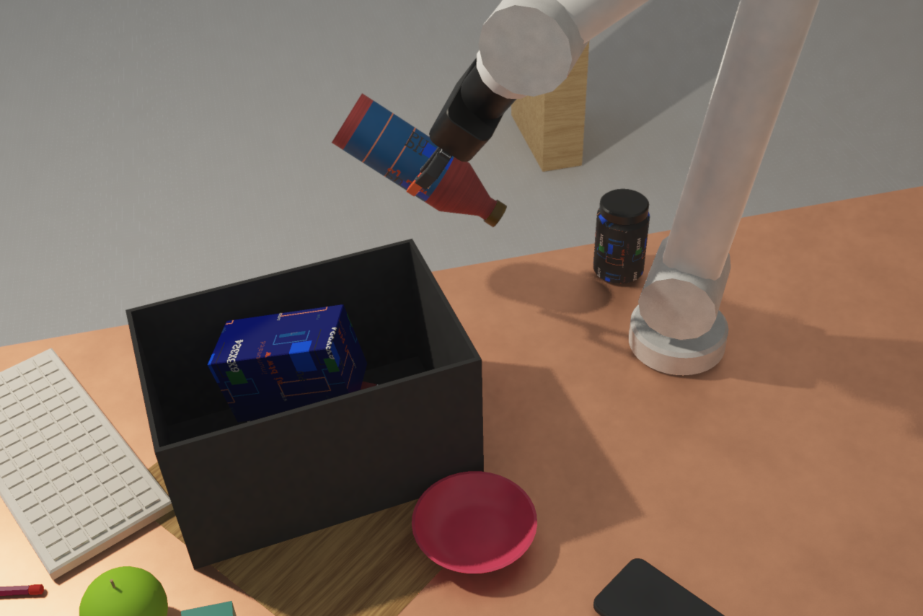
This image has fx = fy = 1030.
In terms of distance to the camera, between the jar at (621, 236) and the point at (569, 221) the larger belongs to the point at (569, 221).
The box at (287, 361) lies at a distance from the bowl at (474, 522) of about twenty-four centimetres.
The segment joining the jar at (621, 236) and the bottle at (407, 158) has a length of twenty-eight centimetres.
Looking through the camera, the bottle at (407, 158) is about one hundred fourteen centimetres away.
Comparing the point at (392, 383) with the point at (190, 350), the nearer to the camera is the point at (392, 383).
